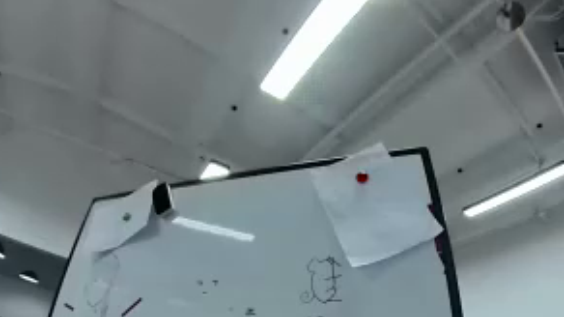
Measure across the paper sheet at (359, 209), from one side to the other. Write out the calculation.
Physical size ≈ 20.2 cm
Edges: (332, 222), (410, 187)
Size in the image = √((410 − 332)² + (222 − 187)²) = 85 px
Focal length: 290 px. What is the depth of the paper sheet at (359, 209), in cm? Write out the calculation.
Depth = focal length × physical size / size in the image = 290 × 20.2 / 85 = 68.9 cm
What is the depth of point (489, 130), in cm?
269.1
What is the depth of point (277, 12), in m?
2.219
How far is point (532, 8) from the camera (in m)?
1.505
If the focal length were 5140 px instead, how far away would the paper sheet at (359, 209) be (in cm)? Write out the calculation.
Depth = focal length × physical size / size in the image = 5140 × 20.2 / 85 = 1221.5 cm
